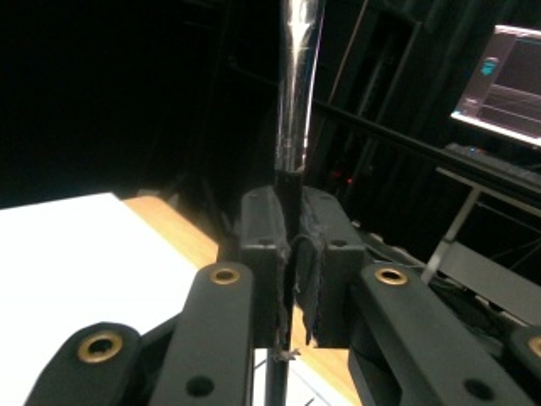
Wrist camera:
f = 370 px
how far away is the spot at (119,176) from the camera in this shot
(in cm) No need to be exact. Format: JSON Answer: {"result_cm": 138}
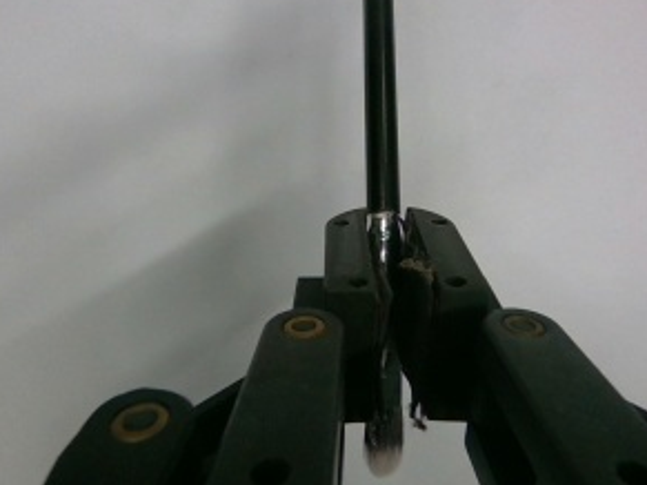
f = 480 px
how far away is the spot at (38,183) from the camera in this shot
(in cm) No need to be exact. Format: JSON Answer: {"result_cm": 16}
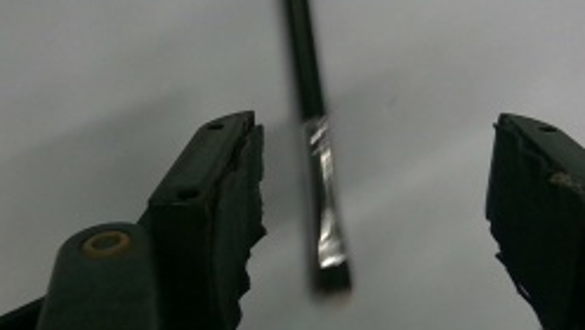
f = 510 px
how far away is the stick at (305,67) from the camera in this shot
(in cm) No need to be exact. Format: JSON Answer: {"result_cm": 14}
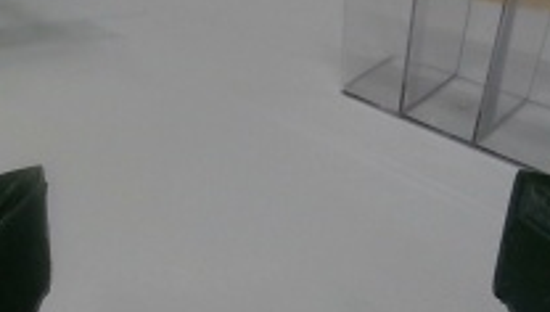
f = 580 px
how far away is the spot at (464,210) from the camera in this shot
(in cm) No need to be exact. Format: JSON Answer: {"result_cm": 26}
